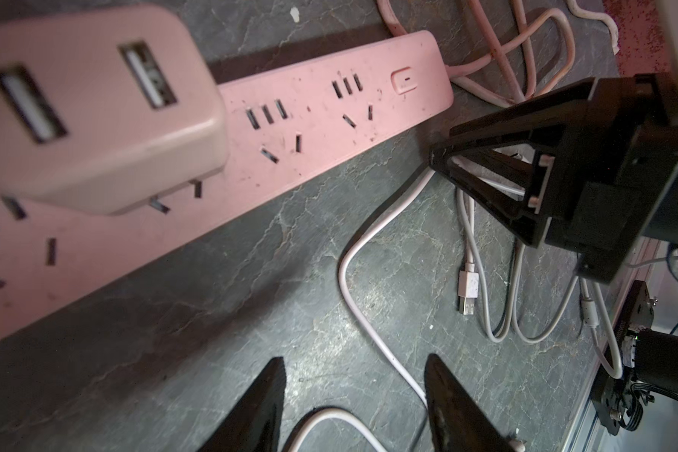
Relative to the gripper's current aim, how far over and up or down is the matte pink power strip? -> Left 1.9 cm and up 7.9 cm.
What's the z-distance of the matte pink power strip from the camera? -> Roughly 11.2 cm.
